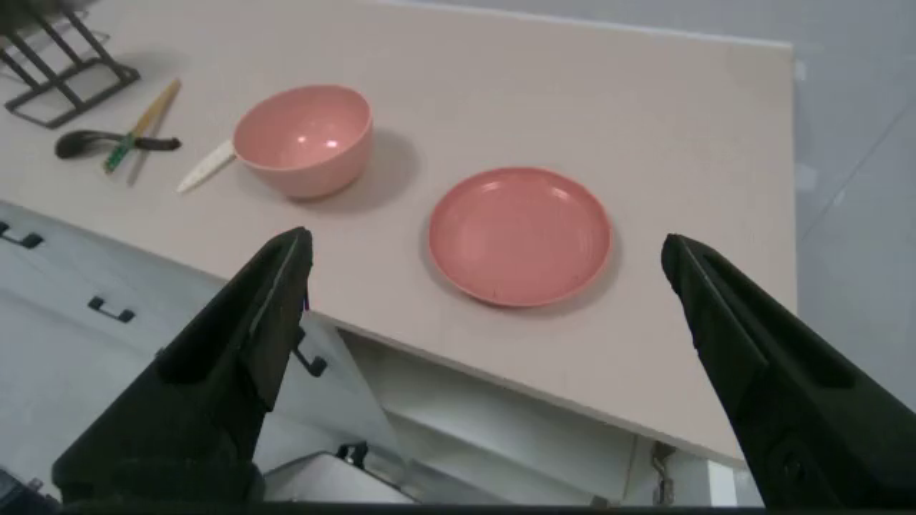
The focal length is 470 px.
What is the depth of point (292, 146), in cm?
54.0
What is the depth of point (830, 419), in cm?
6.9
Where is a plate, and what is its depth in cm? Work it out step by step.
Location: (521, 235)
Endpoints: (427, 237), (611, 237)
Size in the image = 611 - 427 = 184 px
Actual size ≈ 17.1 cm
Distance from the camera = focal length · actual size / size in the image = 470 · 17.1 / 184 = 43.7 cm
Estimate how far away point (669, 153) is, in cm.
51.5
